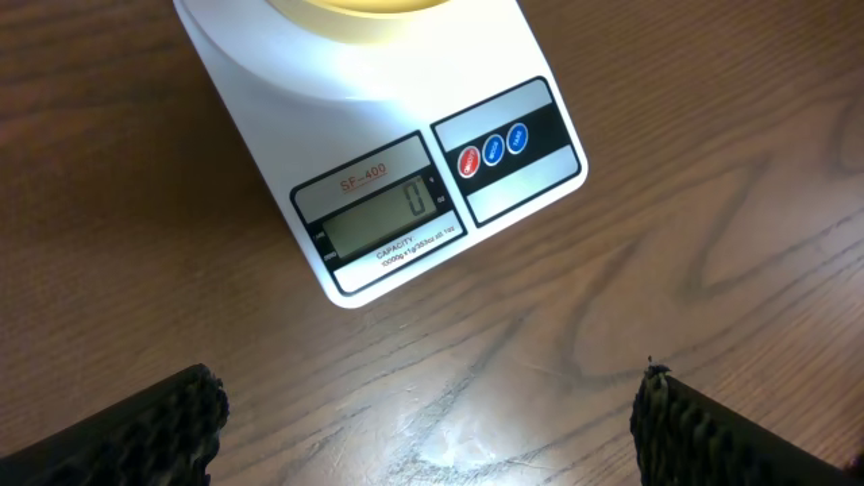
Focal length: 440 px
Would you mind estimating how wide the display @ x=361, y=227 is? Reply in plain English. The real-world width of the display @ x=361, y=227 is close to 0.020 m.
